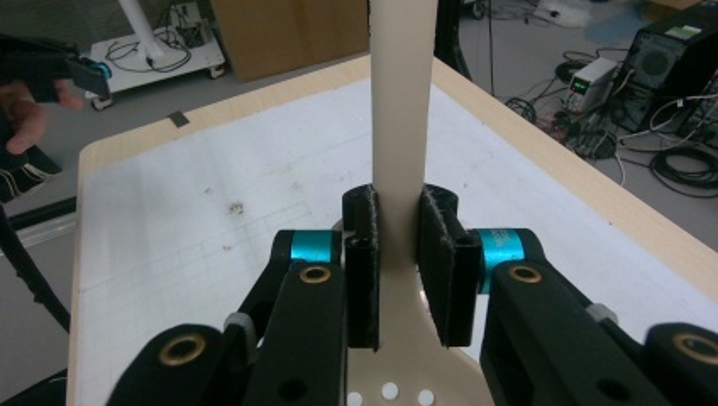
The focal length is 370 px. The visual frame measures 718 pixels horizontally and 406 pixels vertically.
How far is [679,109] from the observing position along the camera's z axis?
132.1cm

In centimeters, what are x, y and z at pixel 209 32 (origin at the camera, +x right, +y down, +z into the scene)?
(-83.7, -94.9, 204.8)

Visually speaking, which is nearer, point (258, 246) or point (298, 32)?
point (258, 246)

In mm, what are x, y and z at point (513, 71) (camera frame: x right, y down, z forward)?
(772, -649, 1822)

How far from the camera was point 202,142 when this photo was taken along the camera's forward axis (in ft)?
1.682

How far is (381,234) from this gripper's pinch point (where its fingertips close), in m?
0.005

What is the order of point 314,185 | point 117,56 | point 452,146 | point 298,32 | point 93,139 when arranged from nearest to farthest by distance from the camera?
point 314,185 → point 452,146 → point 93,139 → point 298,32 → point 117,56

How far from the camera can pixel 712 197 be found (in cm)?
122.0

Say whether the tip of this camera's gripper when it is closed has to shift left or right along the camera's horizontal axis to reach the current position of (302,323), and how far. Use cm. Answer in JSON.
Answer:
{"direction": "left", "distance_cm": 1.7}

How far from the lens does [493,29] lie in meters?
2.154

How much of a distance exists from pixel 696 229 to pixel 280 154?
1340 millimetres

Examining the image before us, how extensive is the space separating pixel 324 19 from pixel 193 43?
29.60 inches

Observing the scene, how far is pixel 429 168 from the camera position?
0.445 m

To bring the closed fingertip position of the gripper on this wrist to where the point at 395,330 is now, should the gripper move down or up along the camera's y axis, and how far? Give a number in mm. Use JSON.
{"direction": "down", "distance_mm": 39}

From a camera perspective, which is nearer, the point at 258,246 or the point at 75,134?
the point at 258,246

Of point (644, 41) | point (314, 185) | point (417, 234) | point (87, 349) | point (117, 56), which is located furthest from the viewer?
point (117, 56)

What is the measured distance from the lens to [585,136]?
4.585 ft

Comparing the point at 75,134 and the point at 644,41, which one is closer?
the point at 644,41

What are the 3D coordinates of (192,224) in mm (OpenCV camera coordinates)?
(-186, 24, 411)

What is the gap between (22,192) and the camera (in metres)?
1.426

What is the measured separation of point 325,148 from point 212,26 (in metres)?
2.052

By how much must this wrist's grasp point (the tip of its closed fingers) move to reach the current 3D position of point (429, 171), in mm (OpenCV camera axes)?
(75, -43, 328)

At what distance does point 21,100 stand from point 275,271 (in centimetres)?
41.6

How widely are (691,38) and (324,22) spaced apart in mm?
1469

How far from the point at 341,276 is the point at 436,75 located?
23.37 inches

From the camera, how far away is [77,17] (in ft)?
6.872

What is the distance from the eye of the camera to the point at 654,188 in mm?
1259
